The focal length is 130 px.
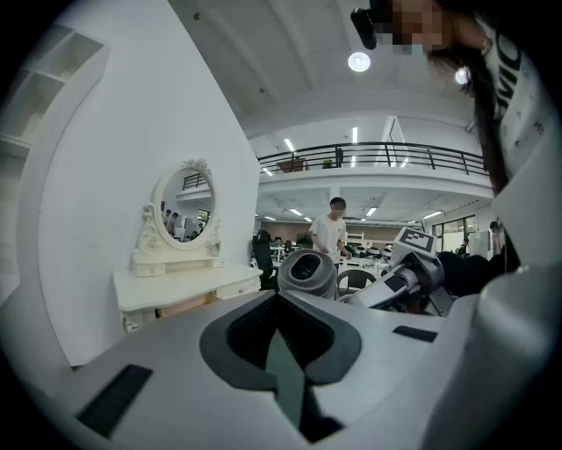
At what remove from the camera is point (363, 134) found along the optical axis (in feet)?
12.105

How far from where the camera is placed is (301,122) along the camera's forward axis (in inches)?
150.61

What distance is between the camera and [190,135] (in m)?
0.799

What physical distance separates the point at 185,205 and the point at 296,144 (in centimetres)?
513.7

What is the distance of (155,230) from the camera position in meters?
0.654

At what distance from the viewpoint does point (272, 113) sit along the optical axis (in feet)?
12.080

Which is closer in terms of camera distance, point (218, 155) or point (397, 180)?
point (218, 155)

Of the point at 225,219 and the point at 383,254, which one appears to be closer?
the point at 225,219

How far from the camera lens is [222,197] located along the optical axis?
116.7 centimetres

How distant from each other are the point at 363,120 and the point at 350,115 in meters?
0.501

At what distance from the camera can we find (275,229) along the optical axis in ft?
20.683

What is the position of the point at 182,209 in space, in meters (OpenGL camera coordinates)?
(-0.717, 0.113, -0.856)

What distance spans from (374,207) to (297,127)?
384.3cm

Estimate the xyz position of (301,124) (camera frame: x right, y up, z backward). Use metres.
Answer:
(0.780, 3.447, -3.879)

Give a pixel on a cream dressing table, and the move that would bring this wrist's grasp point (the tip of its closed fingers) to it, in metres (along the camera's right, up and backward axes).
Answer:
[190, 283], offset (-0.501, -0.273, -0.513)

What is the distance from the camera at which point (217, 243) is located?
1.025m

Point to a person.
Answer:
[332, 231]

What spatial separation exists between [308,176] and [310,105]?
98.02 inches

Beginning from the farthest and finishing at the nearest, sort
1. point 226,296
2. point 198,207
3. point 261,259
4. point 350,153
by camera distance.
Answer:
1. point 350,153
2. point 261,259
3. point 198,207
4. point 226,296
